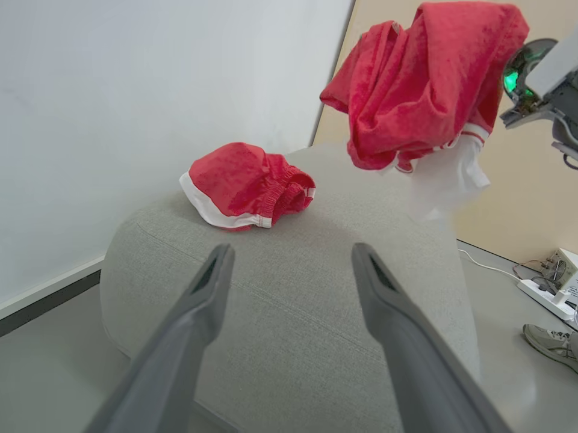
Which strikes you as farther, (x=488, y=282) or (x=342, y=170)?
(x=488, y=282)

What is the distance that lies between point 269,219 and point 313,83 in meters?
1.17

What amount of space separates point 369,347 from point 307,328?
0.239 feet

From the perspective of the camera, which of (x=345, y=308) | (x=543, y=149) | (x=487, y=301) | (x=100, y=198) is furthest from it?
(x=543, y=149)

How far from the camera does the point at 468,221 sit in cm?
148.1

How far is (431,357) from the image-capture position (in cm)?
6.2

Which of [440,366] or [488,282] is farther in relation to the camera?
[488,282]

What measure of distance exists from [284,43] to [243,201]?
84.3cm

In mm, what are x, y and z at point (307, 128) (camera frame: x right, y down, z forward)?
(100, -459, 1557)

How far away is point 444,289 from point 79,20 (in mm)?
700

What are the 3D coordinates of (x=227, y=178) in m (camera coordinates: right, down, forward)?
(-0.081, -0.050, 0.390)

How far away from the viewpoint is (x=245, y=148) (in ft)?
1.27

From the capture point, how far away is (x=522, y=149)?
128.9cm

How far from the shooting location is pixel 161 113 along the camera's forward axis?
2.228 feet

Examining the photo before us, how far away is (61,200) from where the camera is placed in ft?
1.78

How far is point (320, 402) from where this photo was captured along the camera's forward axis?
324 millimetres

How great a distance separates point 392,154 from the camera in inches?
11.02

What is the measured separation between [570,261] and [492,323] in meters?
0.59

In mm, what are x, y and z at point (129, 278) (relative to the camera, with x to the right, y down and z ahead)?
(-223, 86, 401)

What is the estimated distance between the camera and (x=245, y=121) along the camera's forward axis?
1.00 metres

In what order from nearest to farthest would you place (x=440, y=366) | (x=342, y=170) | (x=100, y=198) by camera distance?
(x=440, y=366) < (x=100, y=198) < (x=342, y=170)

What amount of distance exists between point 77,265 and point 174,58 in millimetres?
509

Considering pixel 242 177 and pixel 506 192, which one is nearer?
pixel 242 177
